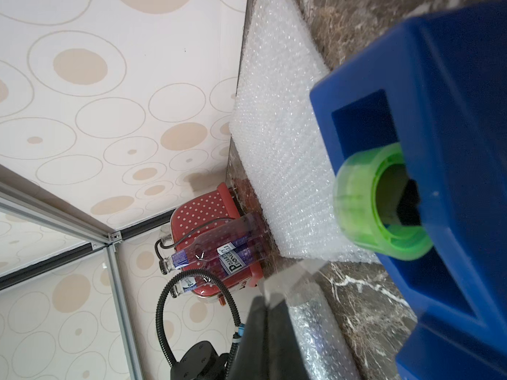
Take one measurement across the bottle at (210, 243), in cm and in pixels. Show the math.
True size ~ 5.1 cm
Opposite edges: (205, 232), (217, 256)
Size in pixels = sqrt((217 - 205)**2 + (256 - 232)**2) = 27 px
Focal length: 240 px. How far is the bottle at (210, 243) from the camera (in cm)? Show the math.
Distance = focal length * true size / size in pixels = 240 * 5.1 / 27 = 45.3 cm
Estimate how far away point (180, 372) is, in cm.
34.6
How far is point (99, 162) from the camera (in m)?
0.502
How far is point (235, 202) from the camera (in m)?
0.723
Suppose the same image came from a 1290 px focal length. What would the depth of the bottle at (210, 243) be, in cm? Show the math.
Distance = focal length * true size / size in pixels = 1290 * 5.1 / 27 = 243.7 cm
